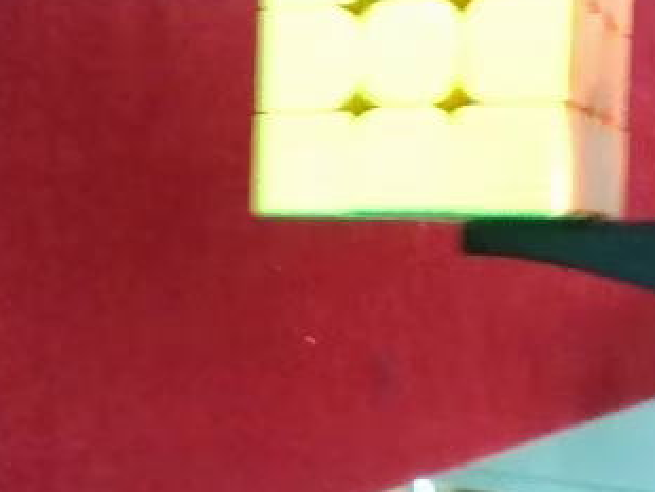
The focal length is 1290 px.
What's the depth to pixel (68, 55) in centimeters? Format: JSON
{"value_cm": 41.4}
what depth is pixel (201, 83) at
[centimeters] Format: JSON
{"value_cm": 44.7}
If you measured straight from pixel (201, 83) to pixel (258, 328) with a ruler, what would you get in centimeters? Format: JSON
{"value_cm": 8.9}
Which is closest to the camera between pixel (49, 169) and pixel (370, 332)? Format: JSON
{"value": "pixel (49, 169)"}
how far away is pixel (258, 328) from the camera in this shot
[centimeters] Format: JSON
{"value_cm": 45.9}
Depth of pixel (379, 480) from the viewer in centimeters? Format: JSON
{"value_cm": 49.4}
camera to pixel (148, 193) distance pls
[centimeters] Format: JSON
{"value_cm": 43.1}
